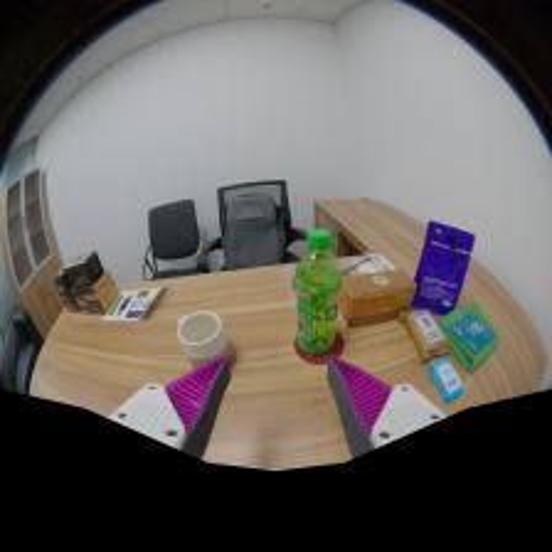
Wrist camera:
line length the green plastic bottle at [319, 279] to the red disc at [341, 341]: 15.6 centimetres
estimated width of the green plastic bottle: 5.5 centimetres
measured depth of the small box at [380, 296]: 35.1 centimetres
